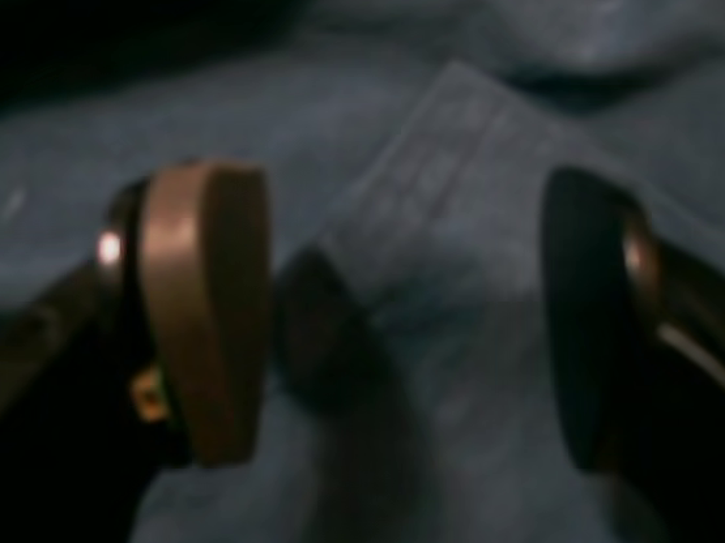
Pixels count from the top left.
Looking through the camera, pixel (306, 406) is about 14.6 cm away.
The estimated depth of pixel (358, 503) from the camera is 14.4 cm.
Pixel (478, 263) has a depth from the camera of 14.0 cm.
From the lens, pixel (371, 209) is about 14.2 cm away.
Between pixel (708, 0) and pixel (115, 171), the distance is 12.7 cm.
